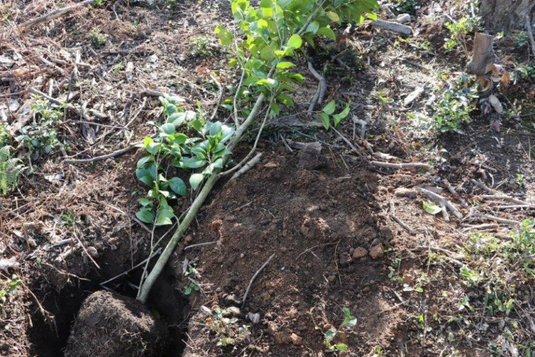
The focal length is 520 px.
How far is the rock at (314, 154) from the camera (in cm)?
331.4
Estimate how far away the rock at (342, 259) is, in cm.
294.3
